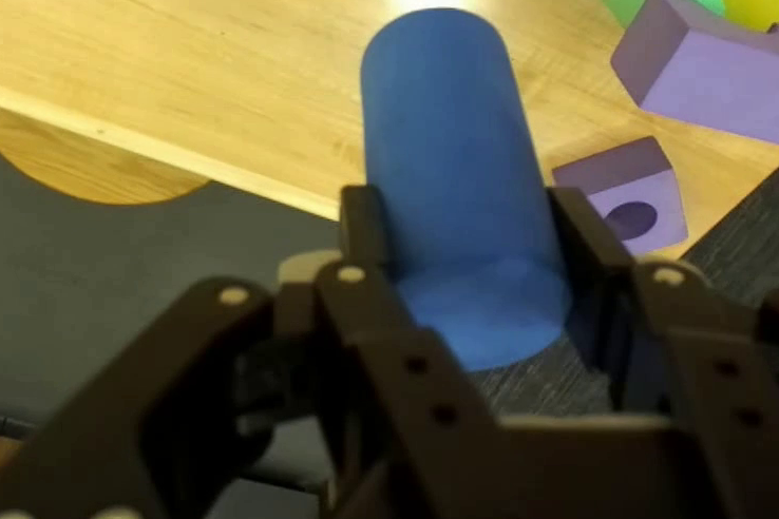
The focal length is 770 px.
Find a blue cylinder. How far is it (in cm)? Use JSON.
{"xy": [453, 134], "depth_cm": 16.3}
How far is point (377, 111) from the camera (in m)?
0.18
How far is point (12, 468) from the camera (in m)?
0.08
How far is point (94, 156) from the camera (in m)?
0.95
